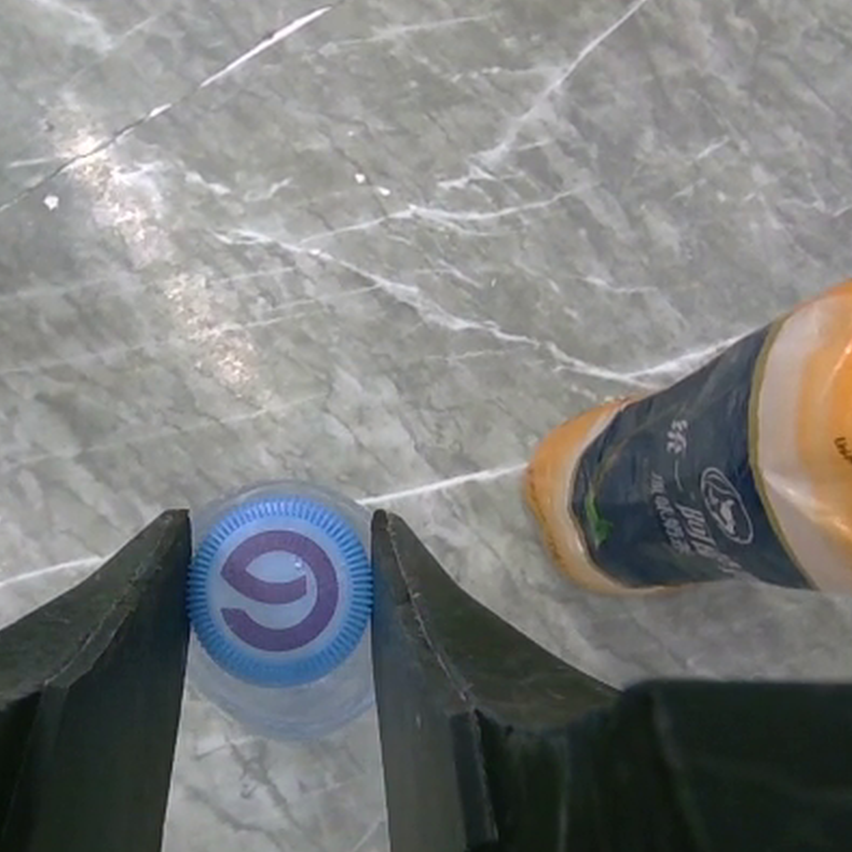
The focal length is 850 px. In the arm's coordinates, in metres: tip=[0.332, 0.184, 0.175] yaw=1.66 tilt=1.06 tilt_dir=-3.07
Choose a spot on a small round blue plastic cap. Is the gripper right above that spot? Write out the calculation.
Small round blue plastic cap: pixel (281, 589)
Going straight down, the gripper lands at: (279, 533)
Gap right in the picture ≈ 0.000 m
Gap up in the picture ≈ -0.010 m
Picture right, in the arm's axes = (cos(yaw), sin(yaw)) = (cos(1.66), sin(1.66)) = (-0.089, 0.996)
Picture up, in the arm's axes = (-sin(yaw), cos(yaw)) = (-0.996, -0.089)
Move = gap right × picture right + gap up × picture up = 0.000 × (-0.089, 0.996) + (-0.010) × (-0.996, -0.089) = (0.010, 0.001) m
Target = tip + move = (0.332, 0.184) + (0.010, 0.001) = (0.342, 0.185) m
Length of the move = √(0.010² + 0.001²) = 0.010 m
Lined up (within 0.02 m)? 0.010 < 0.02, so yes
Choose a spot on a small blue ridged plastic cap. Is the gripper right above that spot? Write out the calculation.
Small blue ridged plastic cap: pixel (277, 514)
Going straight down, the gripper lands at: (279, 533)
Gap right in the picture ≈ 0.000 m
Gap up in the picture ≈ 0.003 m
Picture right, in the arm's axes = (cos(yaw), sin(yaw)) = (cos(1.66), sin(1.66)) = (-0.089, 0.996)
Picture up, in the arm's axes = (-sin(yaw), cos(yaw)) = (-0.996, -0.089)
Move = gap right × picture right + gap up × picture up = 0.000 × (-0.089, 0.996) + 0.003 × (-0.996, -0.089) = (-0.003, 0.000) m
Target = tip + move = (0.332, 0.184) + (-0.003, 0.000) = (0.329, 0.184) m
Length of the move = √((-0.003)² + 0.000²) = 0.003 m
Lined up (within 0.02 m)? 0.003 < 0.02, so yes
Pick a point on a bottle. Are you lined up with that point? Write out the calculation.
Bottle: pixel (814, 460)
Going straight down, the gripper lands at: (279, 533)
Gap right in the picture ≈ 0.095 m
Gap up in the picture ≈ 0.013 m
Picture right, in the arm's axes = (cos(yaw), sin(yaw)) = (cos(1.66), sin(1.66)) = (-0.089, 0.996)
Picture up, in the arm's axes = (-sin(yaw), cos(yaw)) = (-0.996, -0.089)
Move = gap right × picture right + gap up × picture up = 0.095 × (-0.089, 0.996) + 0.013 × (-0.996, -0.089) = (-0.021, 0.093) m
Target = tip + move = (0.332, 0.184) + (-0.021, 0.093) = (0.311, 0.277) m
Length of the move = √((-0.021)² + 0.093²) = 0.095 m
Lined up (within 0.02 m)? 0.095 ≥ 0.02, so no
